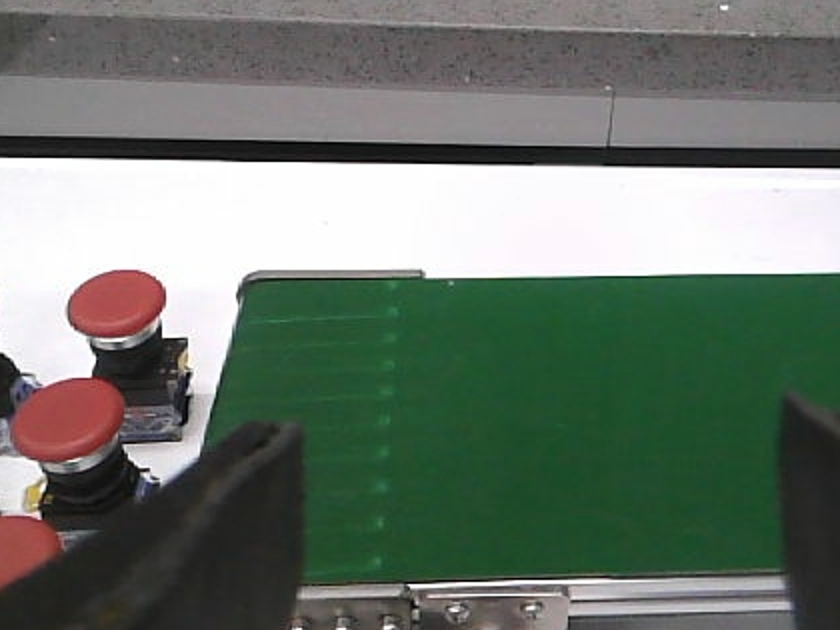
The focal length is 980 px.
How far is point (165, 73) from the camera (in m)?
0.58
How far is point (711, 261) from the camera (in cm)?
55.9
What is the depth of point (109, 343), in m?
0.40
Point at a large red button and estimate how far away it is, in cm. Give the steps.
Location: (71, 417)
Edges: (13, 420), (123, 420)
Apparent size = 123 − 13 = 110 px
Real size ≈ 3.8 cm
Distance = focal length × real size / apparent size = 980 × 3.8 / 110 = 33.9 cm
